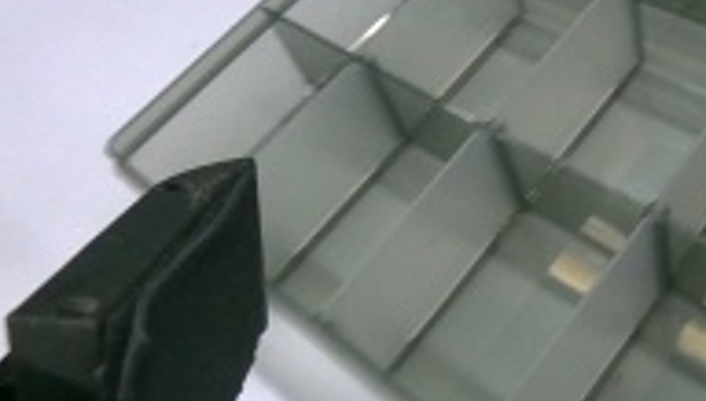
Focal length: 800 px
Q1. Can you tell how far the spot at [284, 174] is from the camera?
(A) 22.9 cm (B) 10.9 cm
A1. (A) 22.9 cm

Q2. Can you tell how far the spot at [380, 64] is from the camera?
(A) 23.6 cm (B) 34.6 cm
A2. (A) 23.6 cm

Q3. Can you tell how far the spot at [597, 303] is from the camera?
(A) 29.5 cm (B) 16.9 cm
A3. (B) 16.9 cm

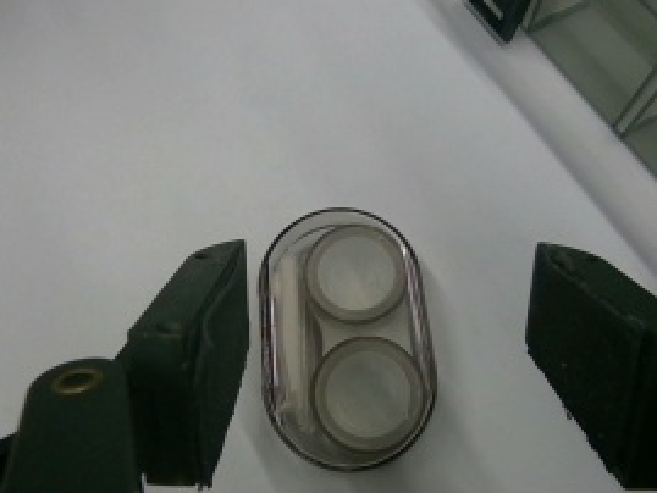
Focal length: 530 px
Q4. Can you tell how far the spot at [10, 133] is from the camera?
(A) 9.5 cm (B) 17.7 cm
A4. (B) 17.7 cm

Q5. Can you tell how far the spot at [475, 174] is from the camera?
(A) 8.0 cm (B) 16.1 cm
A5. (B) 16.1 cm

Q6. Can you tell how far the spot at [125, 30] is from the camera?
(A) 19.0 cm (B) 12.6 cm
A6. (A) 19.0 cm

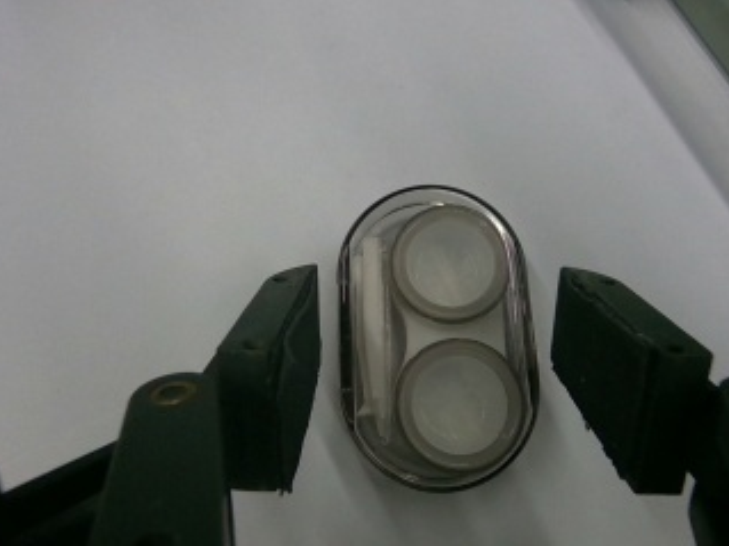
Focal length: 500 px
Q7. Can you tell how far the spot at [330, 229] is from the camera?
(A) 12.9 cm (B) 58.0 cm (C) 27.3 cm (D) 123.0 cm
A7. (A) 12.9 cm

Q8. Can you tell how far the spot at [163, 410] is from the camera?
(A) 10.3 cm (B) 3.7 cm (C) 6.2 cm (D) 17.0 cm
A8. (C) 6.2 cm

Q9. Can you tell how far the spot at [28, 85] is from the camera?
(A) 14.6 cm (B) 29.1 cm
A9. (A) 14.6 cm

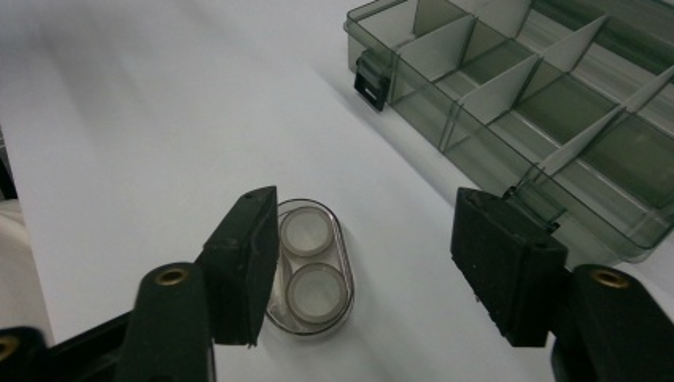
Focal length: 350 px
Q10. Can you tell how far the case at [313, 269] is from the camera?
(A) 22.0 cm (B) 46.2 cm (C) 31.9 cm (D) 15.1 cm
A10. (D) 15.1 cm

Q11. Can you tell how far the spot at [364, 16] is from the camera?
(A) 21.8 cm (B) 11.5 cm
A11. (A) 21.8 cm

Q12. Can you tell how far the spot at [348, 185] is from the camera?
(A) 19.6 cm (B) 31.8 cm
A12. (A) 19.6 cm

